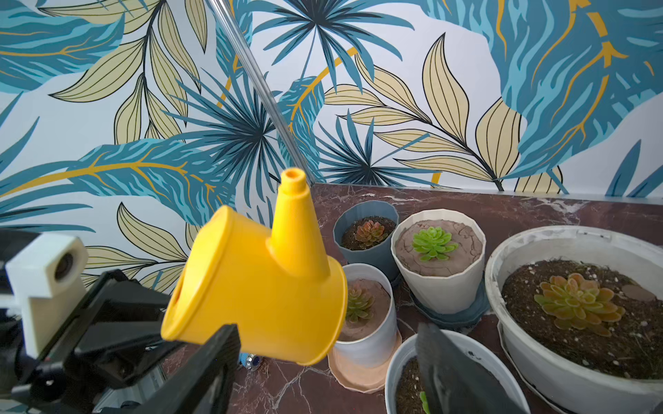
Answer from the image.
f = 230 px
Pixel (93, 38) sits 0.514 meters from the camera.
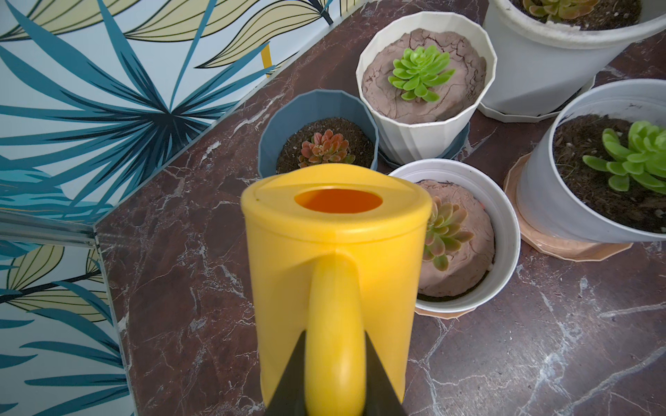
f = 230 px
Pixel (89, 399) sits 0.369 meters from the camera.
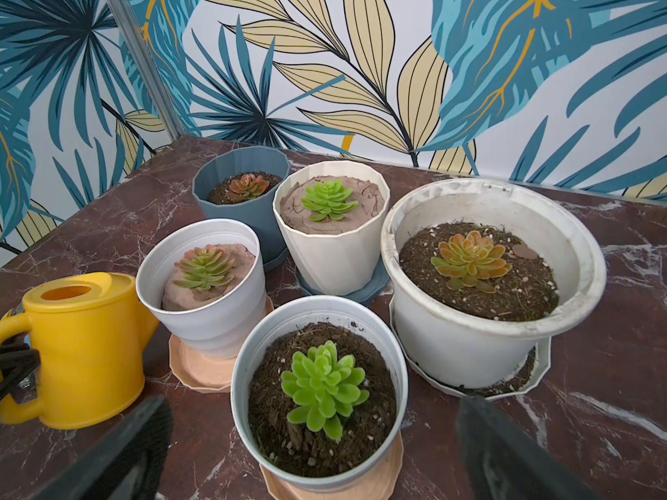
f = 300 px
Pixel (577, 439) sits 0.299 meters from the camera.
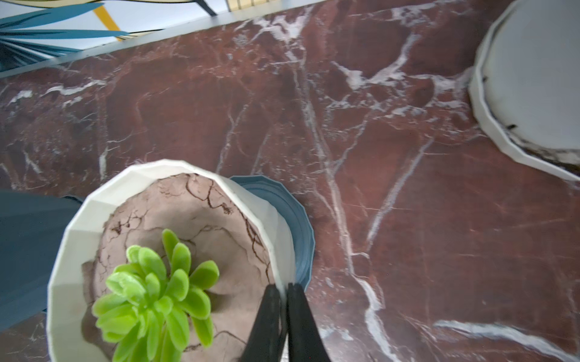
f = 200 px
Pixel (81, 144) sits 0.295 meters from the camera.
